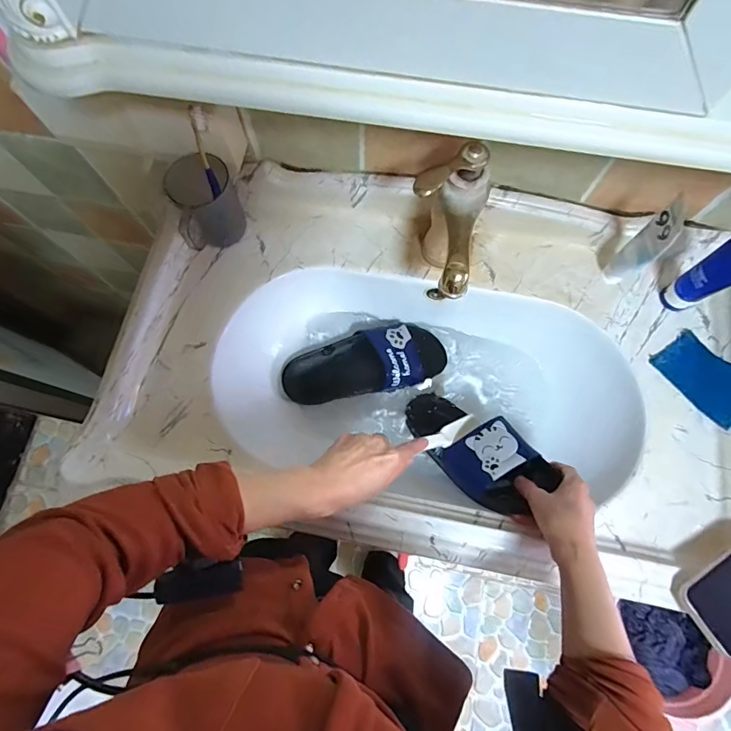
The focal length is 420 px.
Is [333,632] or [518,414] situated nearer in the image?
[333,632]

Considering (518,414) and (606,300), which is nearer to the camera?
(606,300)

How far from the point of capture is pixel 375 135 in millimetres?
524

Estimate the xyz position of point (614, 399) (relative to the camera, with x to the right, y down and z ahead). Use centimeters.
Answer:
(33.8, 4.6, 56.9)

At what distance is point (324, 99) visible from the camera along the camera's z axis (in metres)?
0.389

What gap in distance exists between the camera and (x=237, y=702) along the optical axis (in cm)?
18.1

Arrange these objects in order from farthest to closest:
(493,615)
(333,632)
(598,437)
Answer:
(493,615) > (598,437) > (333,632)

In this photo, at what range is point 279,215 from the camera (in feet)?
2.004

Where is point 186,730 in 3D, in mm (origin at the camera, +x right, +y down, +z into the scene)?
(-70, 143, 164)

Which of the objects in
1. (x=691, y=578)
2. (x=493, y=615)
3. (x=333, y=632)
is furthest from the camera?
(x=493, y=615)

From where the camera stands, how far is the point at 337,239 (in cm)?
60.7

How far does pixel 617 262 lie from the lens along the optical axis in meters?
0.552

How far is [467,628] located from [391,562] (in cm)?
31.7

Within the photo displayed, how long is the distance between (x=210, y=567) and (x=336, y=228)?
45.6cm

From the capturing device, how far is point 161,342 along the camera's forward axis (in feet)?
1.862

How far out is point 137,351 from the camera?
1.790ft

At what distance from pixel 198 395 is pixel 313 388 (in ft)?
0.562

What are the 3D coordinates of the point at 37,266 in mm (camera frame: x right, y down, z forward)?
(-950, -286, 1212)

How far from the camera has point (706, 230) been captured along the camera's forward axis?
55.5 cm

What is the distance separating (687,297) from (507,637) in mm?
1027

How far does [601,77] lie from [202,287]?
538 millimetres

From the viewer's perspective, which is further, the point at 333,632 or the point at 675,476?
the point at 675,476

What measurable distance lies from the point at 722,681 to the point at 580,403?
1.040 m
